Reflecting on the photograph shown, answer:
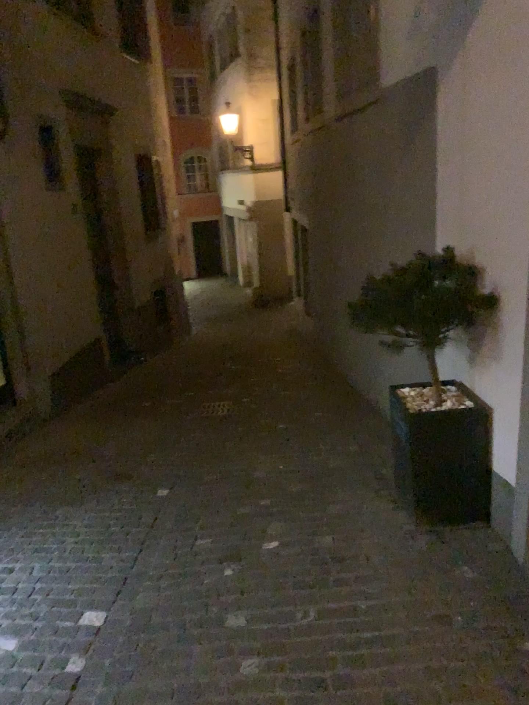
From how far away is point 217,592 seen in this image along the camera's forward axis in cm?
281

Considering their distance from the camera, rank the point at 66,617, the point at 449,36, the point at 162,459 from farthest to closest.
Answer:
1. the point at 162,459
2. the point at 449,36
3. the point at 66,617

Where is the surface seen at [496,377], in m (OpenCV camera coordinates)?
(1.20, 0.17, 3.02)

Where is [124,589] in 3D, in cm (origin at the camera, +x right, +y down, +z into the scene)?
(-69, 121, 289)

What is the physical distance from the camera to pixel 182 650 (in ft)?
7.97

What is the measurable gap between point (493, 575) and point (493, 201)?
1.77 metres

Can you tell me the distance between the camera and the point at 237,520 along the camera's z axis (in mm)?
3561

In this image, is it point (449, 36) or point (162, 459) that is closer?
point (449, 36)

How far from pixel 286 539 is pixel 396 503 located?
76 cm

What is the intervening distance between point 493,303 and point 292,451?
7.48ft

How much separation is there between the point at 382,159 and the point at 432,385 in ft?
6.99

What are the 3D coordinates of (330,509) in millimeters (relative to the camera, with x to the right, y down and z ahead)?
(414, 1013, 3604)

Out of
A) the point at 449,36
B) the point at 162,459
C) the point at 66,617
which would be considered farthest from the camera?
the point at 162,459

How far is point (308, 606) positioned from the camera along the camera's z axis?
2.63 metres

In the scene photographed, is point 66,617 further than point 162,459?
No

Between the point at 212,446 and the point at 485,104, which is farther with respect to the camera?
the point at 212,446

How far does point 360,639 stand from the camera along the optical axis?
7.81 ft

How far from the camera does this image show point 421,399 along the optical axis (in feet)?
10.5

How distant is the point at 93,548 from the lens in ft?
10.9

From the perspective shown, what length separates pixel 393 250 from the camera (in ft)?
14.6

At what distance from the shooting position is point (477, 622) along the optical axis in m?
2.41

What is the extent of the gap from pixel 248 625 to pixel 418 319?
5.32ft

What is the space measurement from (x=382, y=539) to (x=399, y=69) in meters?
3.11
